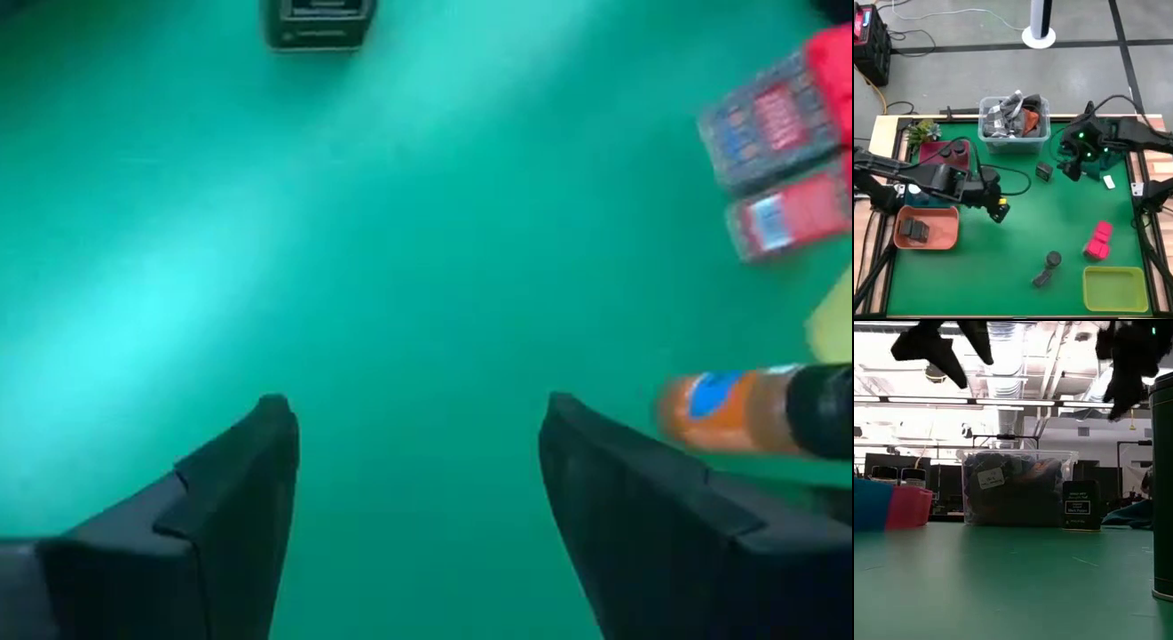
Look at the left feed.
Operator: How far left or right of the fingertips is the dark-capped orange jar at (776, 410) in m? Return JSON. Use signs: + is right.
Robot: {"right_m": 0.183}
